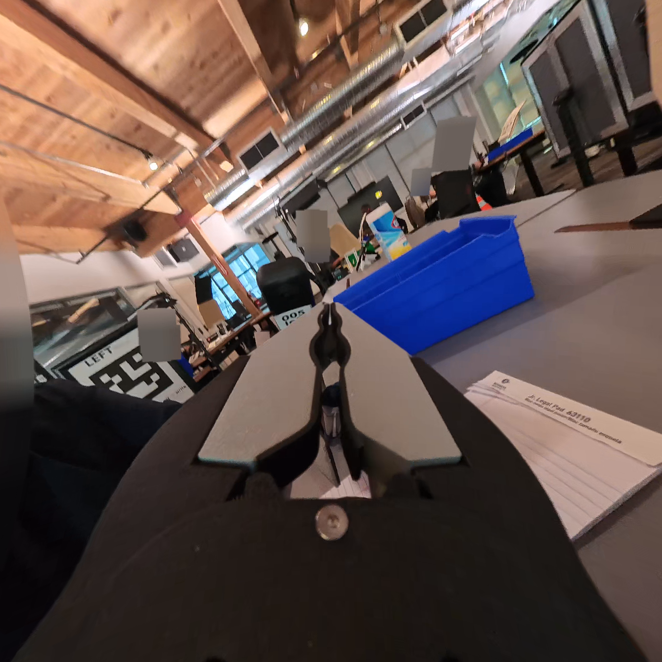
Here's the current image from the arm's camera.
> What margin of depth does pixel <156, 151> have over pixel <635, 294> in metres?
approx. 3.46 m
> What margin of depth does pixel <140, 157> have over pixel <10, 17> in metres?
approx. 1.97 m
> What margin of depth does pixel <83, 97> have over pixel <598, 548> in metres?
approx. 2.45 m
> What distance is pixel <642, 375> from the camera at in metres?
approx. 0.18 m
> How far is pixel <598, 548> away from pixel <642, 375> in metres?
approx. 0.12 m
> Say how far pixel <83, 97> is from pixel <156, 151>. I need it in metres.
approx. 1.16 m
